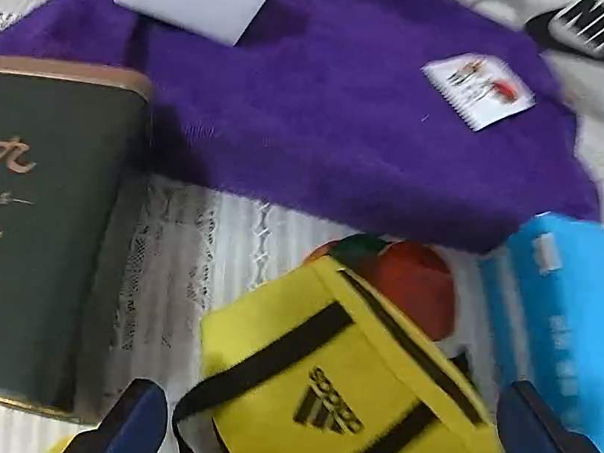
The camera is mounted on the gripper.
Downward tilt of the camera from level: 56 deg
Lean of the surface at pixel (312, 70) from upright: 89 deg
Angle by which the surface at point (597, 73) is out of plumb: 7 deg
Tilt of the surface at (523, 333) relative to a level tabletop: 86 deg
